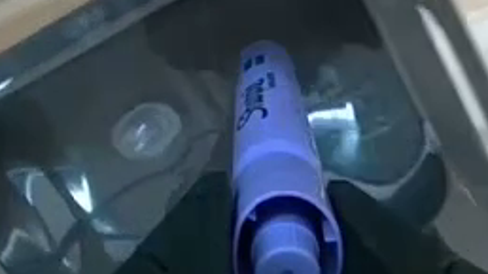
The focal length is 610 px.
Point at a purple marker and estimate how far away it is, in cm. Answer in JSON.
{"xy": [286, 227], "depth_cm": 8.7}
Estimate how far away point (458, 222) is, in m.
0.226
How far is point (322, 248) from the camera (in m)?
0.089
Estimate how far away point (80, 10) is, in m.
0.221
